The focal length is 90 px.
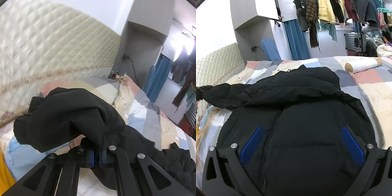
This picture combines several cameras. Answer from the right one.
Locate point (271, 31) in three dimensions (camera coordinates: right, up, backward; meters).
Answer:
(-0.397, 1.088, -1.191)

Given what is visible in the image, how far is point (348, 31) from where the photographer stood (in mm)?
1510

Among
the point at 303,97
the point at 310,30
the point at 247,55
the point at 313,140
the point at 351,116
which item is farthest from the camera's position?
the point at 247,55

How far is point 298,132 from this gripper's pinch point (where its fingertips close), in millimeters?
83

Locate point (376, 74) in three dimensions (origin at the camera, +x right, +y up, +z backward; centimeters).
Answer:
(52.9, 16.0, -40.5)

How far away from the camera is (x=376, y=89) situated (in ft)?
1.015

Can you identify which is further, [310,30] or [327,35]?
[327,35]

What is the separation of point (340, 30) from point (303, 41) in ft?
3.216

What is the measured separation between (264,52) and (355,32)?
6.750 feet

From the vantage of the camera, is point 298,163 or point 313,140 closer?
point 298,163

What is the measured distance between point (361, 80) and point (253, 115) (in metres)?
0.538

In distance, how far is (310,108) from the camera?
0.904 ft

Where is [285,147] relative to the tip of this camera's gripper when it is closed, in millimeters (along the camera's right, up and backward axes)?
(-31, -64, -46)

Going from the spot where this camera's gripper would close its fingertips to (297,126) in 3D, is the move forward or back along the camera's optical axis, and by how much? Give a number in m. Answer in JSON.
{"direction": "forward", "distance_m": 0.093}

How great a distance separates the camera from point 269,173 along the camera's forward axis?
133mm

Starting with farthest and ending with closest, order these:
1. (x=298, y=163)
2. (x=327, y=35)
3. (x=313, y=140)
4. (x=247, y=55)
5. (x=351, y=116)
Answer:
1. (x=327, y=35)
2. (x=247, y=55)
3. (x=351, y=116)
4. (x=313, y=140)
5. (x=298, y=163)

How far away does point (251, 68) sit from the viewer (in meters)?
0.940

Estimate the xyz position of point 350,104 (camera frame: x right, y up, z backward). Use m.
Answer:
(0.177, -0.019, -0.253)

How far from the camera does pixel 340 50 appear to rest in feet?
6.313

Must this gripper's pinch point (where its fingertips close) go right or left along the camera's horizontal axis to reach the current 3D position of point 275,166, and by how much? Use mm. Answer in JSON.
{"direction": "left", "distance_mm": 52}

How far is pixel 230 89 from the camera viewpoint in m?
0.481

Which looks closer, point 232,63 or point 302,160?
point 302,160

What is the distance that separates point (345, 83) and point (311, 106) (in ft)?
0.823

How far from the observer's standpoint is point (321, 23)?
126.6 centimetres

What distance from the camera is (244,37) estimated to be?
1141 mm

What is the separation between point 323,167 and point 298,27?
2.328 meters

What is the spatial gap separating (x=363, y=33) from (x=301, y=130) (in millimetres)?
2429
